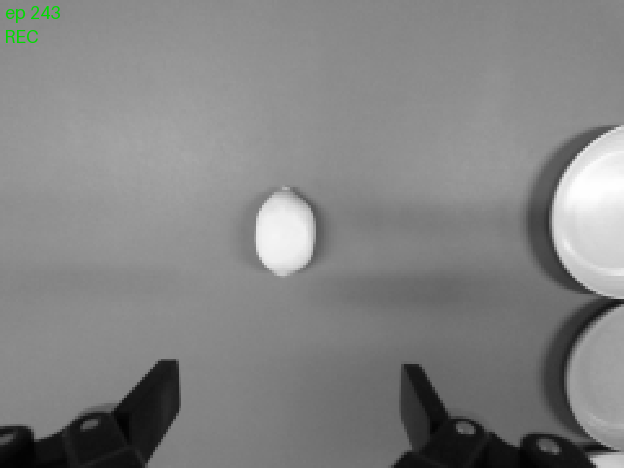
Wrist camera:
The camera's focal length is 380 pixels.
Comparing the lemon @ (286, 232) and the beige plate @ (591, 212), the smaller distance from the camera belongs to the lemon.
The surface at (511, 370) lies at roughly 46.6 cm from the camera.
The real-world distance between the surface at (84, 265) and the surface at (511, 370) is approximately 52.6 cm.
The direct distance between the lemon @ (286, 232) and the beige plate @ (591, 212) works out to 35.1 cm.
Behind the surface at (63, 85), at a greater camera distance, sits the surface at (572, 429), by 8.2 cm.
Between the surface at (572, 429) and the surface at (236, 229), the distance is 49.4 cm.
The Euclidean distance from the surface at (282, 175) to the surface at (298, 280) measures 12.1 cm.
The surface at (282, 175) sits 42.2 cm from the camera.
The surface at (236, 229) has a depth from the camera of 42.9 cm.
